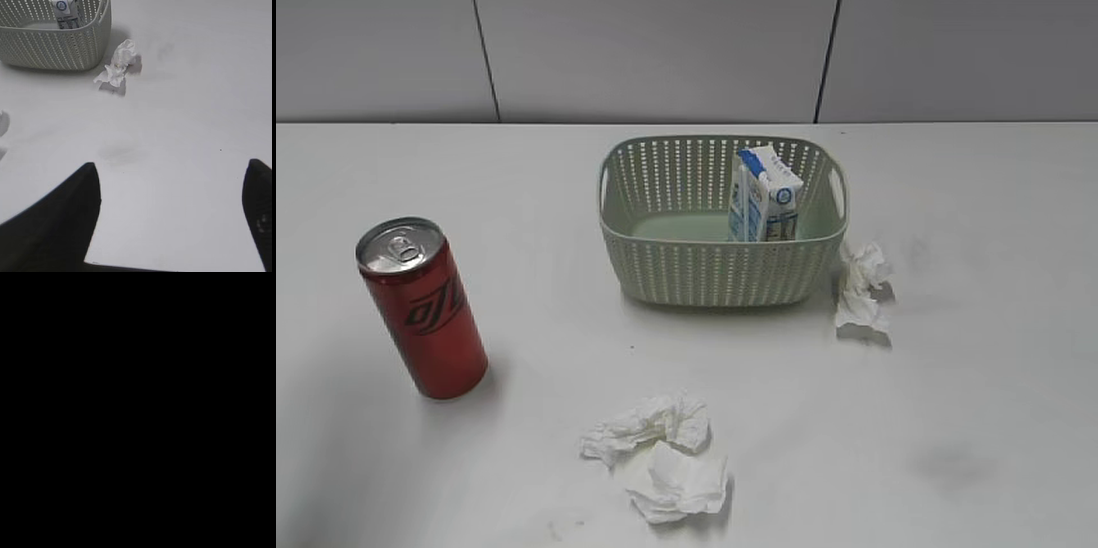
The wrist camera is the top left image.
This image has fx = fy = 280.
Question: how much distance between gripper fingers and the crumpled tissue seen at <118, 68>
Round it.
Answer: 36 cm

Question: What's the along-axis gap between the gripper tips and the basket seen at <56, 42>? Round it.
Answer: 32 cm

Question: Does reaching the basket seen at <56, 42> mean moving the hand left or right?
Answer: left

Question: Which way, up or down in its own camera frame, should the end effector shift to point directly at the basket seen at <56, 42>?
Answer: up

